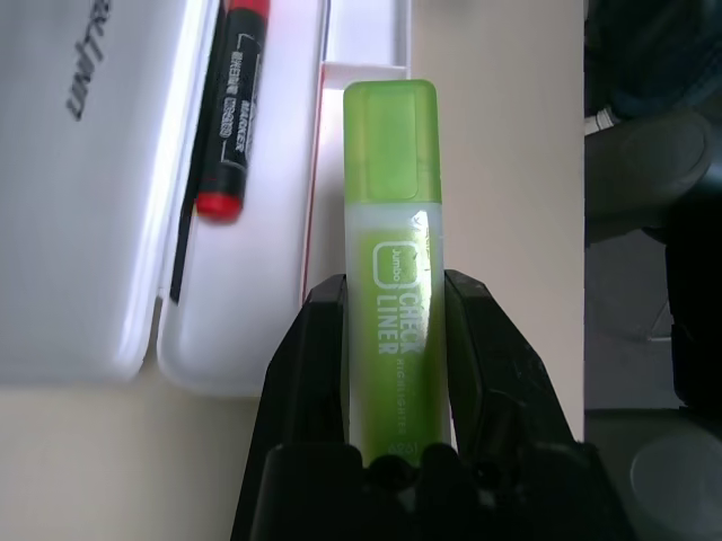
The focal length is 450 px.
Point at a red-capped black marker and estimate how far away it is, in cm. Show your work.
Pixel: (219, 202)
Edge pixels: (214, 106), (253, 112)
Apparent span = sqrt((253 - 214)^2 + (112 - 106)^2) = 39 px
Physical span ≈ 1.5 cm
Distance = focal length * physical span / apparent span = 450 * 1.5 / 39 = 17.3 cm
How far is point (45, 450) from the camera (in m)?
0.148
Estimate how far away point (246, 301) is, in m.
0.162
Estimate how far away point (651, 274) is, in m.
0.938
